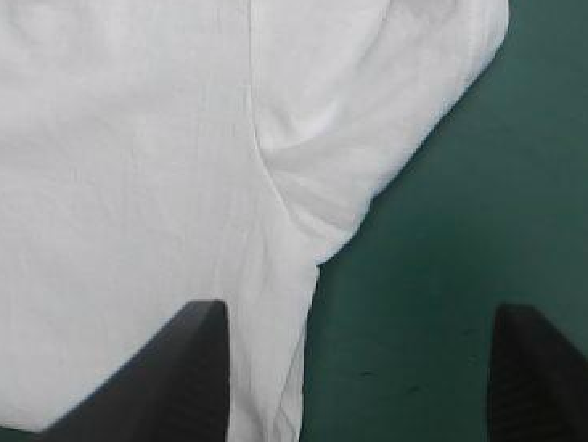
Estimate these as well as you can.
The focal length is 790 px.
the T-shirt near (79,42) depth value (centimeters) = 33
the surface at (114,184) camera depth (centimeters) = 33
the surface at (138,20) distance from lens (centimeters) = 33
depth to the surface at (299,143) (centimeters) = 32
